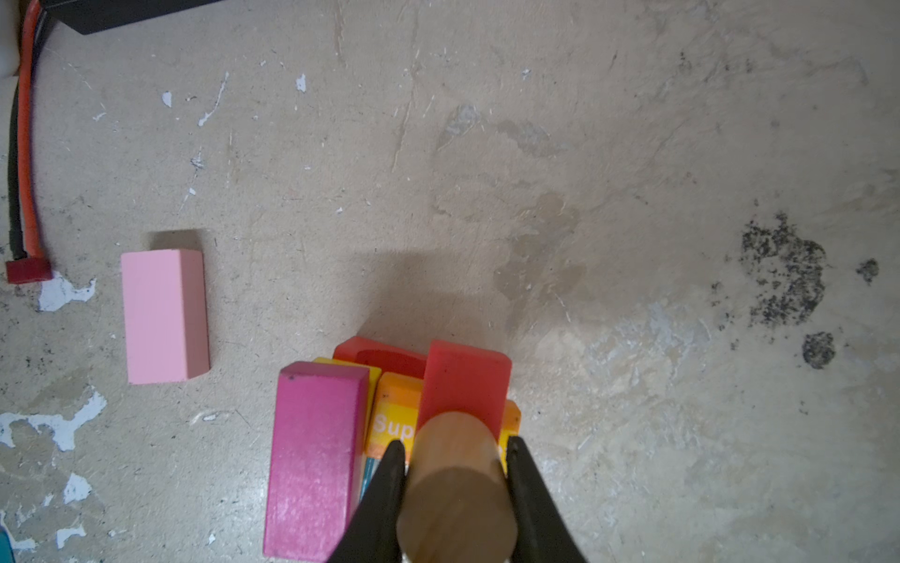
Making a two-panel strip of the tan cylinder at [457, 519] and the pink bar at [164, 292] arranged as they are in the photo, which panel goes on the left, the tan cylinder at [457, 519] or the pink bar at [164, 292]? Format: JSON
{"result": "the pink bar"}
Suppose the robot is aiming for the tan cylinder at [457, 519] but is positioned above the pink bar at [164, 292] by mistake. To fix this, should it move right or left? Format: JSON
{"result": "right"}
First claim: the tan cylinder at [457, 519] is closer to the camera than the pink bar at [164, 292]. Second claim: the pink bar at [164, 292] is closer to the camera than the tan cylinder at [457, 519]. Which should be rejected, the second claim or the first claim? Format: JSON
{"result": "the second claim"}
Would an on-camera flash light the pink bar at [164, 292] more strongly than the tan cylinder at [457, 519]? Format: JSON
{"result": "no"}
